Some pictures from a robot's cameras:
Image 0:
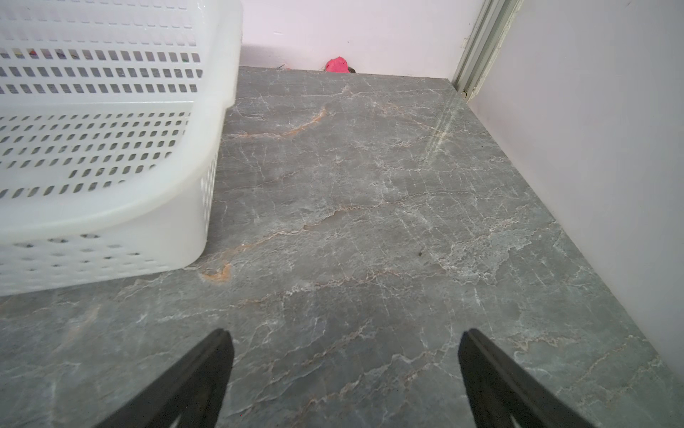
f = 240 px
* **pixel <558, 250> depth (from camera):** 214 millimetres
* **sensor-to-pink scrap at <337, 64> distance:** 380 millimetres
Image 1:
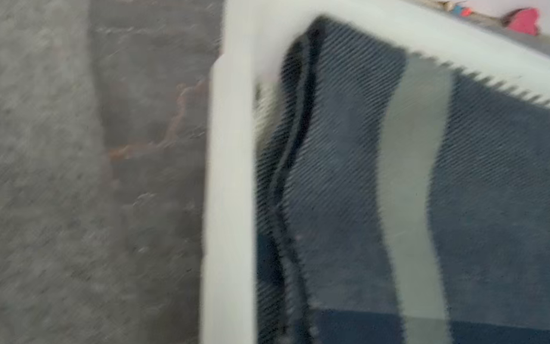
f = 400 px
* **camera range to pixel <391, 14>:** 226 millimetres
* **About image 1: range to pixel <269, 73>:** 216 millimetres
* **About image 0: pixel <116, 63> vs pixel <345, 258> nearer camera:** pixel <345, 258>
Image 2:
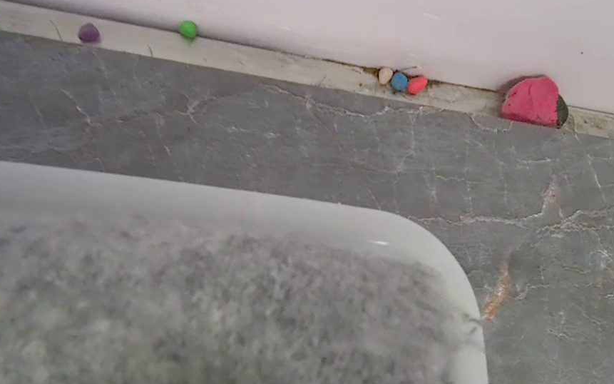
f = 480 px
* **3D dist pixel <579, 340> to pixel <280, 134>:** 211 millimetres
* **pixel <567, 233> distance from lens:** 298 millimetres
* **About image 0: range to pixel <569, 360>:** 160 millimetres
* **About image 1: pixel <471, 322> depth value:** 216 millimetres
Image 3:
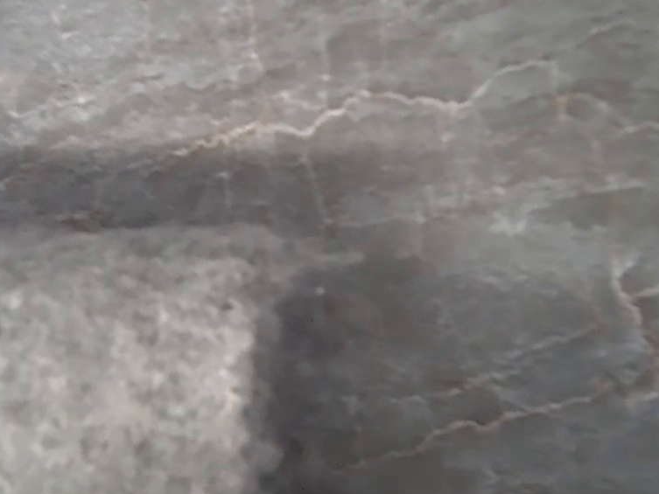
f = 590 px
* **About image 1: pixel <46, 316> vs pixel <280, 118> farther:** pixel <280, 118>
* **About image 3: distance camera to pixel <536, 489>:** 98 millimetres
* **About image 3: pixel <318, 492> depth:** 103 millimetres
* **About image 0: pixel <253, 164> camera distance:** 235 millimetres
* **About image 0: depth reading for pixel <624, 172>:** 239 millimetres
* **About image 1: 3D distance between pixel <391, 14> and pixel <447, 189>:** 93 millimetres
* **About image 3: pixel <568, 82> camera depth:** 105 millimetres
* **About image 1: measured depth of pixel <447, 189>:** 242 millimetres
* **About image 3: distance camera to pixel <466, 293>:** 103 millimetres
